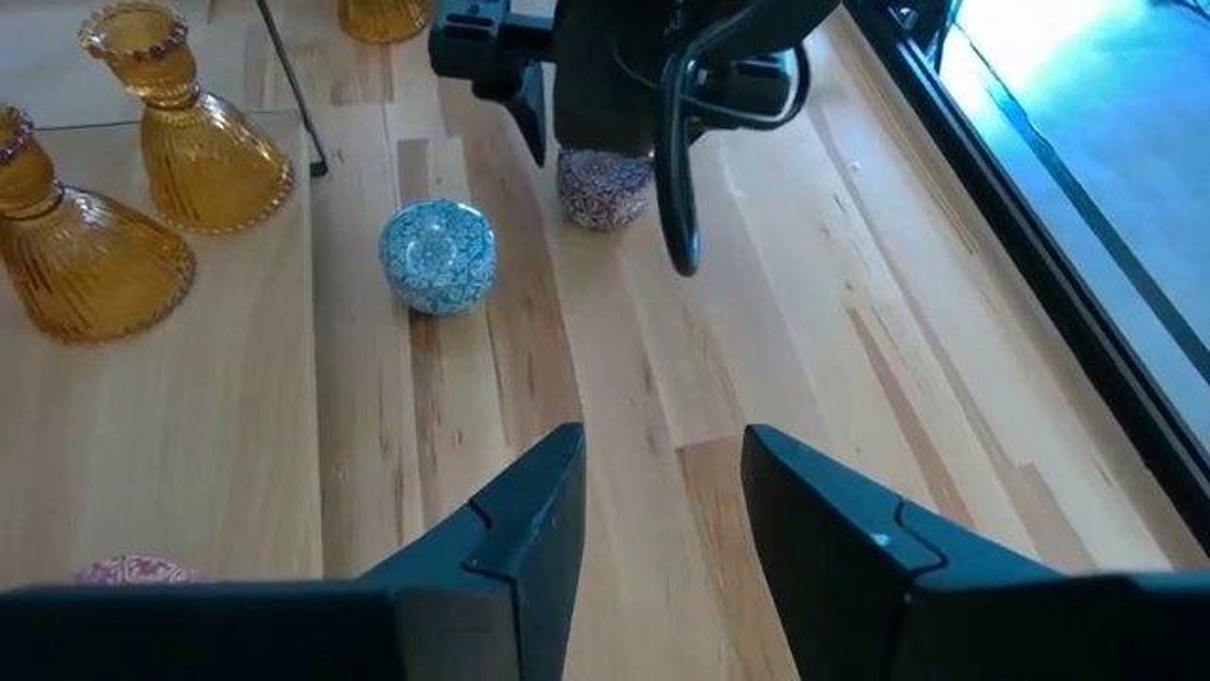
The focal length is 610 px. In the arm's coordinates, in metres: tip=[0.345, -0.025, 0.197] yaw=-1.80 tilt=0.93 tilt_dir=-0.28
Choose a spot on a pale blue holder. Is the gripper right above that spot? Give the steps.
Pale blue holder: pixel (439, 237)
Going straight down, the gripper lands at: (608, 623)
Offset right in the image ≈ -0.098 m
Offset up in the image ≈ 0.183 m
Image right, in the arm's axes = (cos(yaw), sin(yaw)) = (cos(-1.80), sin(-1.80)) = (-0.227, -0.974)
Image up, in the arm's axes = (-sin(yaw), cos(yaw)) = (0.974, -0.227)
Move = offset right × image right + offset up × image up = -0.098 × (-0.227, -0.974) + 0.183 × (0.974, -0.227) = (0.200, 0.054) m
Target = tip + move = (0.345, -0.025) + (0.200, 0.054) = (0.545, 0.029) m
Length of the move = √(0.200² + 0.054²) = 0.207 m
Lined up (within 0.02 m)? 0.207 ≥ 0.02, so no
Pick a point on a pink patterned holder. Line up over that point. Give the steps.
Pink patterned holder: pixel (602, 178)
Going straight down, the gripper lands at: (608, 623)
Offset right in the image ≈ -0.011 m
Offset up in the image ≈ 0.239 m
Image right, in the arm's axes = (cos(yaw), sin(yaw)) = (cos(-1.80), sin(-1.80)) = (-0.227, -0.974)
Image up, in the arm's axes = (-sin(yaw), cos(yaw)) = (0.974, -0.227)
Move = offset right × image right + offset up × image up = -0.011 × (-0.227, -0.974) + 0.239 × (0.974, -0.227) = (0.235, -0.044) m
Target = tip + move = (0.345, -0.025) + (0.235, -0.044) = (0.580, -0.069) m
Length of the move = √(0.235² + (-0.044)²) = 0.239 m
Lined up to begin with (within 0.02 m)? 0.239 ≥ 0.02, so no
